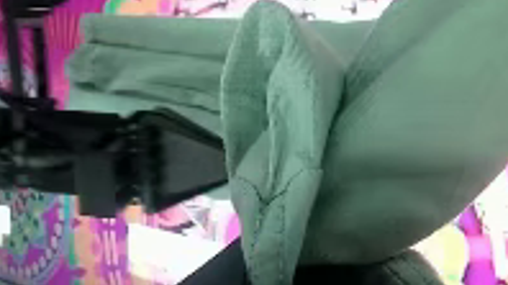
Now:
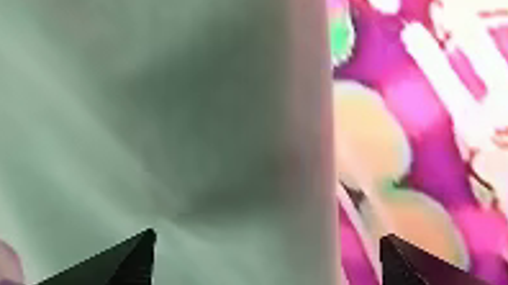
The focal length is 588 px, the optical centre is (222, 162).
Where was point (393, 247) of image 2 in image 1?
on the gripper
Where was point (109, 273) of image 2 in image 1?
on the gripper
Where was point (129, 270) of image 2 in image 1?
on the gripper
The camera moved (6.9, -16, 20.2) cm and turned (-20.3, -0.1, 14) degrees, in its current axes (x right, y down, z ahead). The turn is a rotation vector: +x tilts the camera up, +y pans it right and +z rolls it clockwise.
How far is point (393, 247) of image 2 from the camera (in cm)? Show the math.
Match in image 1: it moves with the camera, so can't triangulate
Depth by eye ≈ 15.9 cm
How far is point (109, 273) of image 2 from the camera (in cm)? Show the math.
Match in image 1: it moves with the camera, so can't triangulate
Depth by eye ≈ 13.5 cm
